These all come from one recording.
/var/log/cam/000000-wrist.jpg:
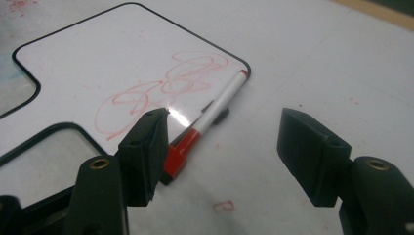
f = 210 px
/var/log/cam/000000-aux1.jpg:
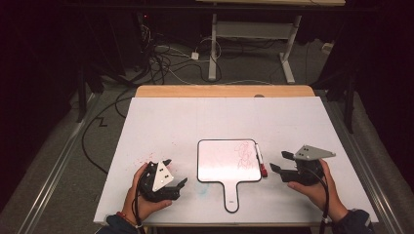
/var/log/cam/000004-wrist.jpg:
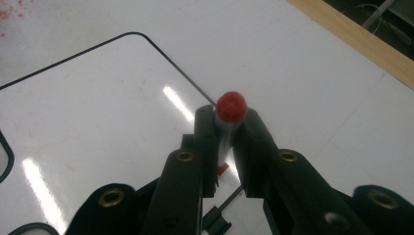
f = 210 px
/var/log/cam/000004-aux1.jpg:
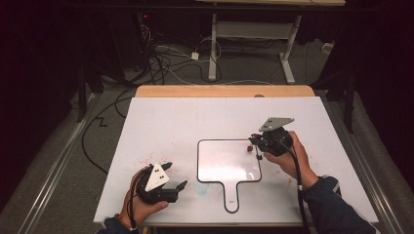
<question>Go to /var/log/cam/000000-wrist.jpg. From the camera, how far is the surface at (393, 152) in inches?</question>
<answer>The depth is 7 inches.</answer>
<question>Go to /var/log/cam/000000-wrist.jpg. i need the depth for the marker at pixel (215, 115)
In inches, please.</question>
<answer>About 7 inches from the camera.</answer>
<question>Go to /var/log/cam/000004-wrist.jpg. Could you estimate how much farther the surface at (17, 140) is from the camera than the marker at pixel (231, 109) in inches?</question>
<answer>The gap is 3 inches.</answer>
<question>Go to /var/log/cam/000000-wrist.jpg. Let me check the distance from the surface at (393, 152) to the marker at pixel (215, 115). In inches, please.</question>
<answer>It's about 6 inches.</answer>
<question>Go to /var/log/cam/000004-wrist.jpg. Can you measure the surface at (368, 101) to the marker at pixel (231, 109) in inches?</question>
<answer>About 10 inches apart.</answer>
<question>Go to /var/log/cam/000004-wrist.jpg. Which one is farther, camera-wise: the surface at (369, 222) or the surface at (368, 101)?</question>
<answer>The surface at (368, 101) is more distant.</answer>
